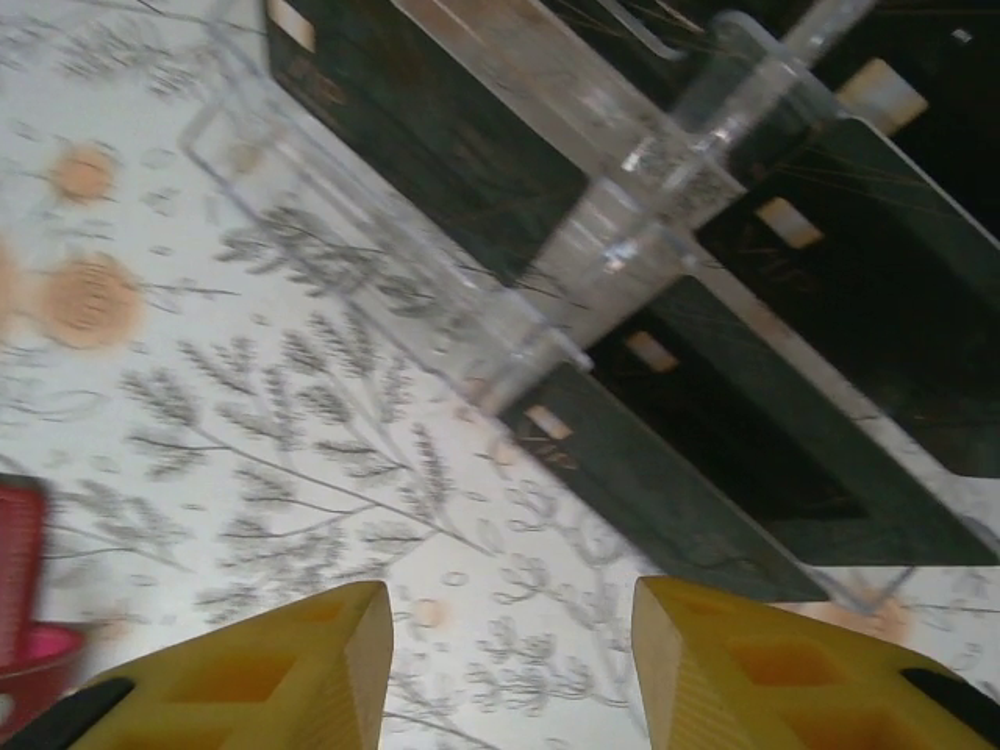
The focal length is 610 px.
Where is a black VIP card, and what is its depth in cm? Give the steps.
Position in the image: (860, 253)
Opposite edges: (837, 366), (971, 220)
Span in pixels = √((971 − 837)² + (366 − 220)²) = 198 px
Physical span ≈ 3.6 cm
Depth = focal length × physical span ÷ span in pixels = 610 × 3.6 ÷ 198 = 11.1 cm
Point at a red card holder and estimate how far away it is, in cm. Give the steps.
Position in the image: (22, 492)
Opposite edges: (22, 477), (22, 652)
Span in pixels = 652 − 477 = 175 px
Physical span ≈ 5.1 cm
Depth = focal length × physical span ÷ span in pixels = 610 × 5.1 ÷ 175 = 17.8 cm
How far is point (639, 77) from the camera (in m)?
0.113
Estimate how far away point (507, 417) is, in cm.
17.3
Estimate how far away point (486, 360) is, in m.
0.186
